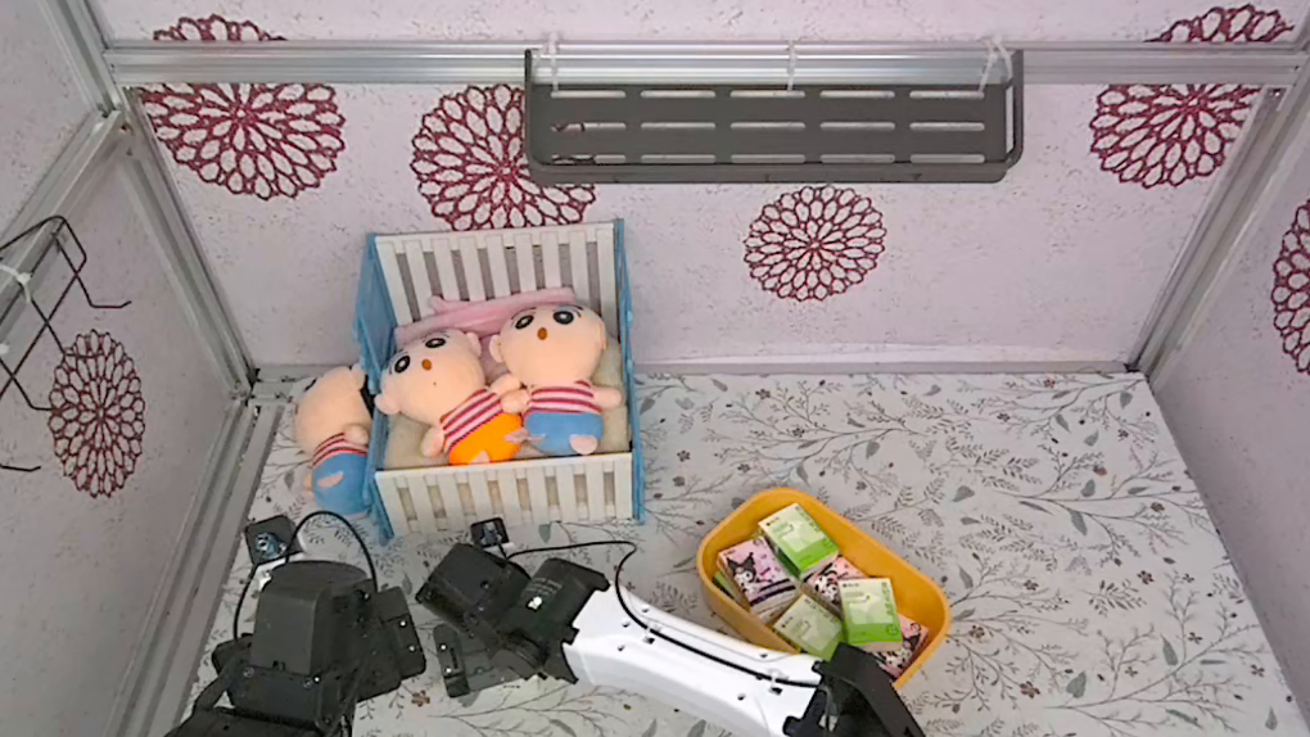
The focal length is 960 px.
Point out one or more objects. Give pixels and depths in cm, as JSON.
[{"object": "blue white toy crib", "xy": [406, 266], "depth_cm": 111.3}, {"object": "plush doll outside crib", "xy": [330, 419], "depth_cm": 108.3}, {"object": "plush doll blue shorts", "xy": [550, 357], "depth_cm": 105.0}, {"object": "pink pillow in crib", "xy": [480, 319], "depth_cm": 115.3}, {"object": "plush doll orange shorts", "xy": [474, 415], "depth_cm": 104.7}]
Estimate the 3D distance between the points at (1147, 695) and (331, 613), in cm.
80.2
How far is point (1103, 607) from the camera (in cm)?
101.9
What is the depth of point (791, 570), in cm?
99.2
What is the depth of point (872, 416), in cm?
119.9
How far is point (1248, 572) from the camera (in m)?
1.08
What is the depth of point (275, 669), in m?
0.56
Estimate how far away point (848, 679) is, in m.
0.61
